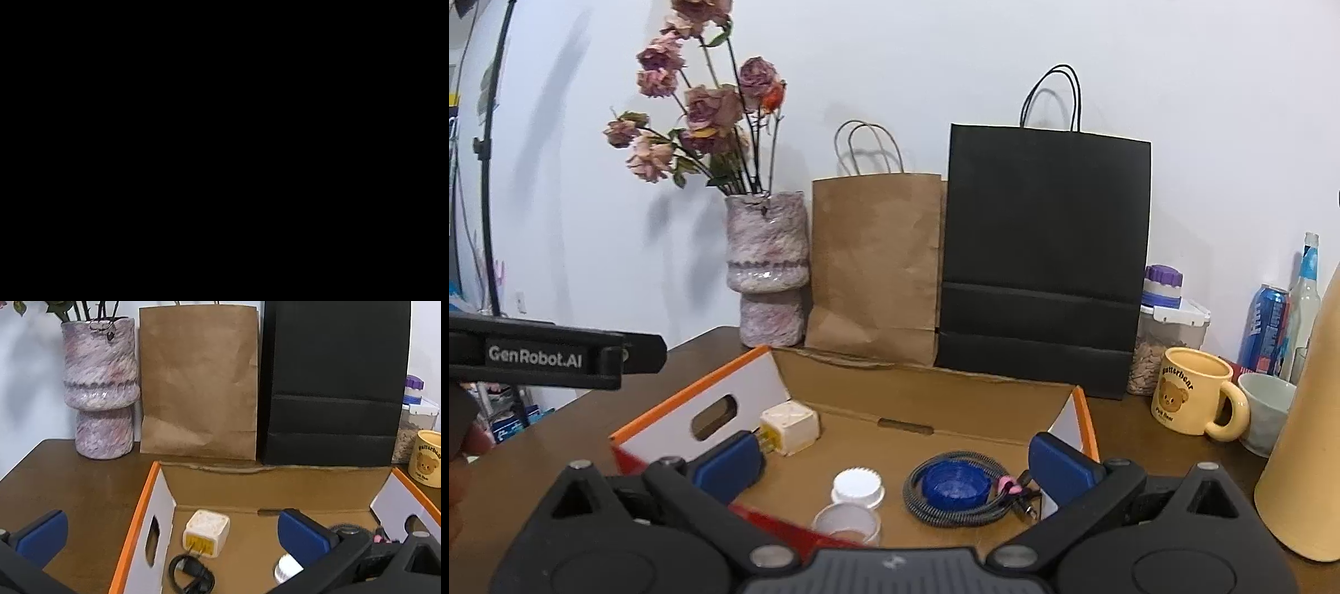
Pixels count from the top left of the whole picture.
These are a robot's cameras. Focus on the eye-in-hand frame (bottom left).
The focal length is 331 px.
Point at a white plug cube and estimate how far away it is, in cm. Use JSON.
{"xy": [205, 532], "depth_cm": 33.5}
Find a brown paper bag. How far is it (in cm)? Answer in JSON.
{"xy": [198, 383], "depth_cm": 55.7}
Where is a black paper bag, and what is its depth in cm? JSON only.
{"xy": [334, 374], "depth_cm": 48.5}
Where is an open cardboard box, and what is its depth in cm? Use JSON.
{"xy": [162, 502], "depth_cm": 37.4}
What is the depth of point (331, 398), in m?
0.50
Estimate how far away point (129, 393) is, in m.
0.55
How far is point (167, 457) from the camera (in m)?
0.59
